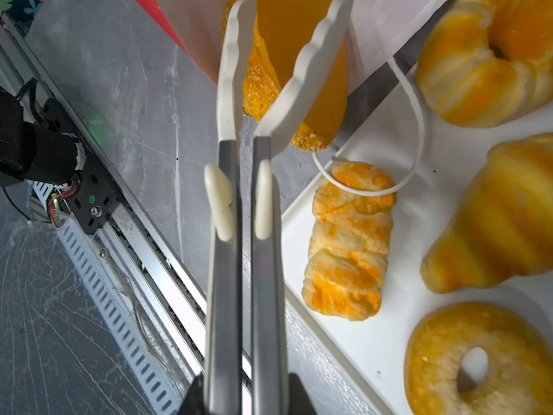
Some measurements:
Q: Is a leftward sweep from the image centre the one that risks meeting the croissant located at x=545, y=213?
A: no
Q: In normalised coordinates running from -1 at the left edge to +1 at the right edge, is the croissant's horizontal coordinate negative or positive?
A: positive
